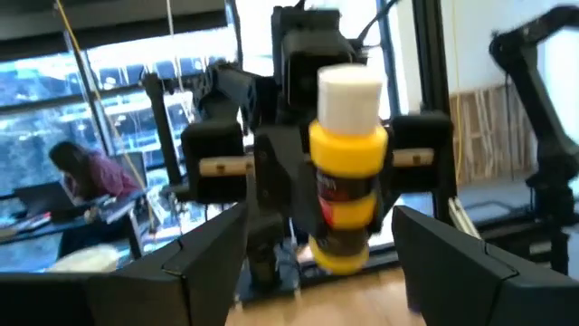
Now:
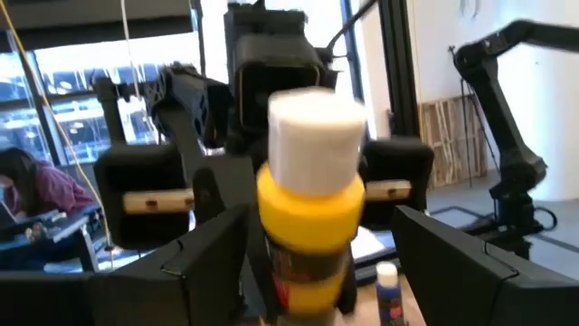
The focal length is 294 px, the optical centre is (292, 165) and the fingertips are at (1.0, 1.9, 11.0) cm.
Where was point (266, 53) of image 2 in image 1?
[308, 45]
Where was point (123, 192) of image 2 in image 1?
[199, 159]
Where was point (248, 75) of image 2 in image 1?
[294, 64]
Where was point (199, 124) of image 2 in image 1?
[246, 111]
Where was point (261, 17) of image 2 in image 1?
[303, 17]
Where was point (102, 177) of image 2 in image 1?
[186, 147]
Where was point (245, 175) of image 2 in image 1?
[294, 141]
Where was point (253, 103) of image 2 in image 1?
[298, 86]
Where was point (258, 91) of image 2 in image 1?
[302, 76]
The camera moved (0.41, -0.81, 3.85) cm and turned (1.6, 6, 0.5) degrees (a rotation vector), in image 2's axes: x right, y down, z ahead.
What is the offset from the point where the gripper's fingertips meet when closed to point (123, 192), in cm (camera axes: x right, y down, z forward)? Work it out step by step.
In image 1: (199, 159)
Lens distortion: small
With the camera's turn undone = (199, 159) rotated by (-1.6, -6, -0.5) degrees = (164, 168)
Parallax in x = 164 - 123 = 41 px
Pixels from centre = 164 - 292 = -128 px
Depth = (focal length * move right - pixels from centre * move ahead) / parallax = (294 * 0.41 - (-128) * 3.85) / 41 = (120.54 - (-492.8)) / 41 = 613.34 / 41 = 15.0 cm
Right of the camera = (x - centre x) * depth / focal length = (123 - 292) * 15.0 / 294 = -8.6 cm
Down from the camera = (y - centre y) * depth / focal length = (192 - 165) * 15.0 / 294 = 1.4 cm
Offset = (right, down, depth) - fingertips = (-8.6, 1.4, 15.0) - (1.0, 1.9, 11.0) = (-9.6, -0.5, 4.0) cm
If I closed now, would that point be between the fingertips? no
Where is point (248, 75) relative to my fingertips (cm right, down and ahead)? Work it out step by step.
In image 1: (294, 64)
Lens distortion: small, but the shift is too small to rely on once the turn is undone
Depth ≈ 15.3 cm
Right of the camera = (x - centre x) * depth / focal length = (248 - 292) * 15.3 / 294 = -2.3 cm
Down from the camera = (y - centre y) * depth / focal length = (75 - 165) * 15.3 / 294 = -4.7 cm
Offset = (right, down, depth) - fingertips = (-2.3, -4.7, 15.3) - (1.0, 1.9, 11.0) = (-3.3, -6.6, 4.3) cm
If I closed now, would that point be between the fingertips? no
